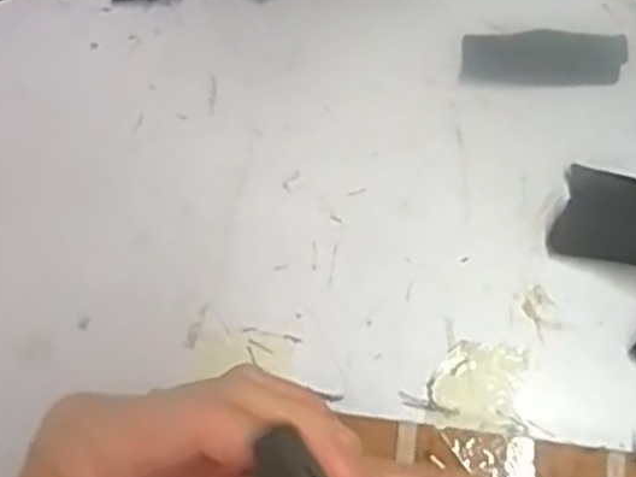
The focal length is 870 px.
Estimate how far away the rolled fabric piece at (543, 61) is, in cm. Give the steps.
Edges: (461, 57), (627, 57)
Physical size ≈ 11.0 cm
Apparent size = 627 - 461 = 166 px
Depth = focal length * physical size / apparent size = 870 * 11.0 / 166 = 57.7 cm
